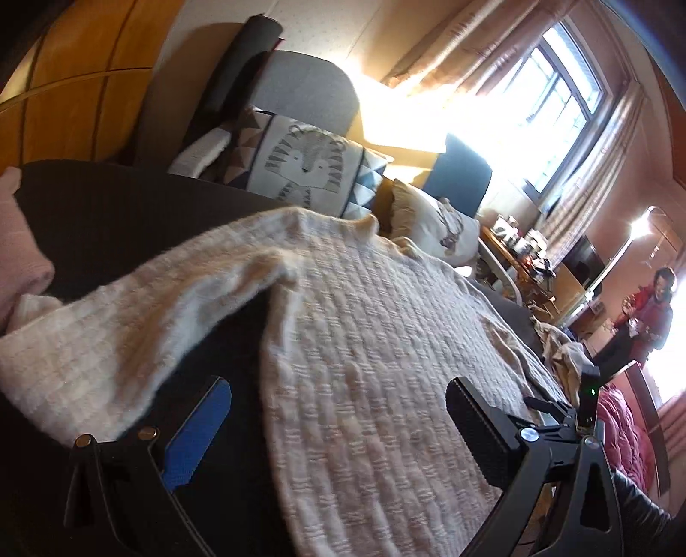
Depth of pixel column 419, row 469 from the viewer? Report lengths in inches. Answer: Roughly 7.4 inches.
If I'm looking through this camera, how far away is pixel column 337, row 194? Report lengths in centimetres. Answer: 80.4 centimetres or so.
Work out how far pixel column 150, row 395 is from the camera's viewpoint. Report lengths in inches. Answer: Close to 5.6 inches.
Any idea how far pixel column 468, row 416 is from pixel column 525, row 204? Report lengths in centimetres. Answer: I get 199.7 centimetres.
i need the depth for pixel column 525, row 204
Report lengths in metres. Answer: Looks like 1.436 metres.
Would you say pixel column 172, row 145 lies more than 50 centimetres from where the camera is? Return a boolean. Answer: True
